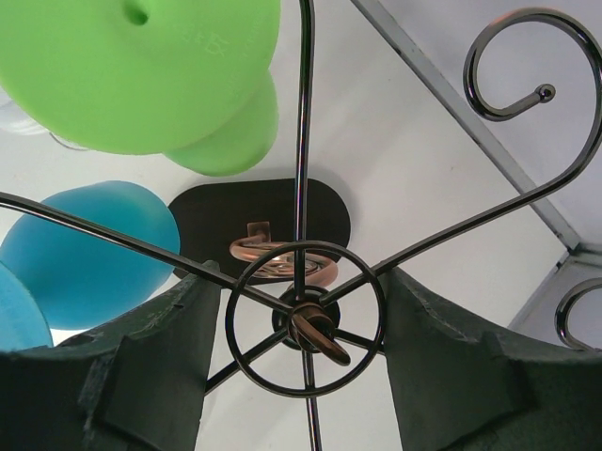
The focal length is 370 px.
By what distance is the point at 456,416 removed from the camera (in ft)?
0.238

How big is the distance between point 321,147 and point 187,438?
1.274 ft

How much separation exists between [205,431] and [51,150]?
372 mm

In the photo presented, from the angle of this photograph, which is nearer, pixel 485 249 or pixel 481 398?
pixel 481 398

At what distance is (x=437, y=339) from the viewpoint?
0.082 meters

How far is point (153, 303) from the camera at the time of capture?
9.9 cm

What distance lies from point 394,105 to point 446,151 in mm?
96

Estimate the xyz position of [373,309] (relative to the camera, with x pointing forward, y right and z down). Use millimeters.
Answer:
(492, 93, 113)

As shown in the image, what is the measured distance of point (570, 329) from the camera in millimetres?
523

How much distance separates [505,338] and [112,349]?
0.077 m

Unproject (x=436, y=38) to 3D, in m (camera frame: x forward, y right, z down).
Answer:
(0.449, 0.164, -0.230)

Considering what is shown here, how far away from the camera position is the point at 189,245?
41.2cm

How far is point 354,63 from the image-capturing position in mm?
454

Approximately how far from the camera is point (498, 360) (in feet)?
0.189

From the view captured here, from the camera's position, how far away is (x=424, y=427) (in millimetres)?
91

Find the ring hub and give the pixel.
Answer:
[306,247]

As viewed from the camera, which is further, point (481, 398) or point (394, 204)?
point (394, 204)

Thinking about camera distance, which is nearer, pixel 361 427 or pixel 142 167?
pixel 142 167
